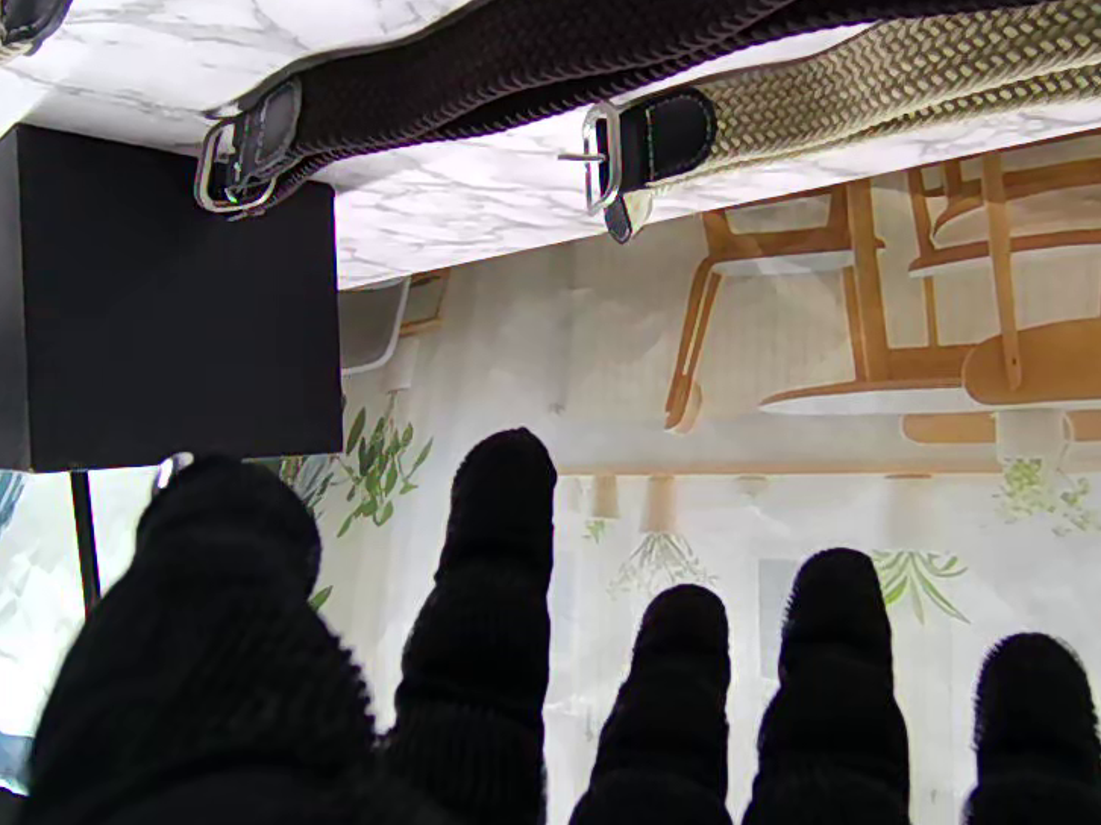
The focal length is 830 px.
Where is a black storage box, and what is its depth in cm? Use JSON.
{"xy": [147, 320], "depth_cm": 37.7}
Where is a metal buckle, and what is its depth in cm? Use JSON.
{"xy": [222, 207], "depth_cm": 34.0}
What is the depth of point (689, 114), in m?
0.322
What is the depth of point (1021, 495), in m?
0.580
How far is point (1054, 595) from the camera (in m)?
0.563
